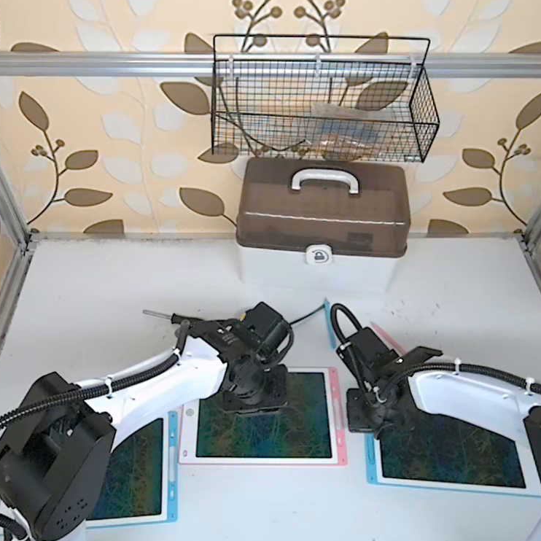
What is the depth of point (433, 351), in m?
0.70
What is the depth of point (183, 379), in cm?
57.3
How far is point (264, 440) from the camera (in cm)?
92.3
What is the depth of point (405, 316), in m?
1.10
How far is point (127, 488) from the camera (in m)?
0.87
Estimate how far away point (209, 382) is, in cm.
61.9
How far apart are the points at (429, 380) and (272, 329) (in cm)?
20.7
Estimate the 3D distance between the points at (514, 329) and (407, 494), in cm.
42.0
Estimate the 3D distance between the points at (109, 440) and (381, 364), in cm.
42.7
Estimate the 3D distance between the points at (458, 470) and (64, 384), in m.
0.69
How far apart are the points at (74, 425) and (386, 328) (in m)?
0.72
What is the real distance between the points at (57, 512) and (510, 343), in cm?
90.6
